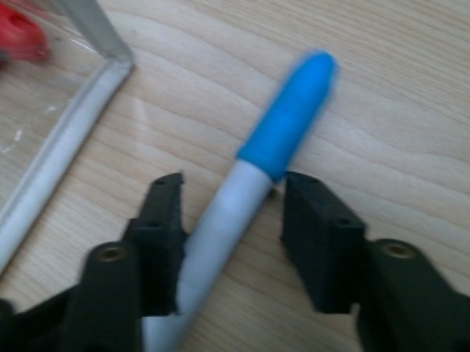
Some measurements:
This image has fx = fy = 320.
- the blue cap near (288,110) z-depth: 0.11 m
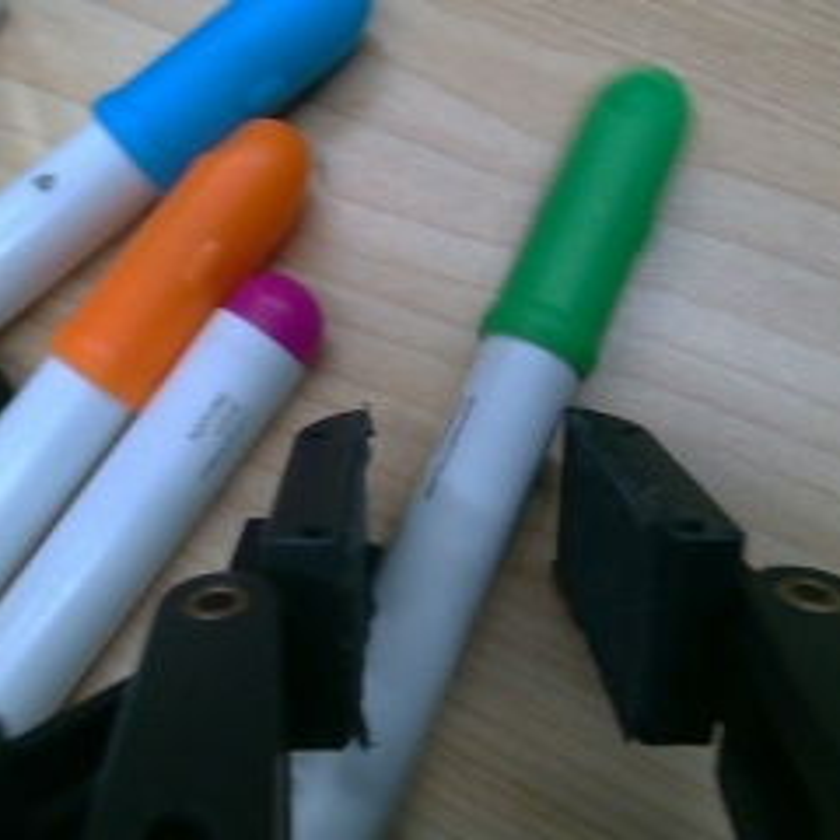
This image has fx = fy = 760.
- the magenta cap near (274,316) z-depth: 0.11 m
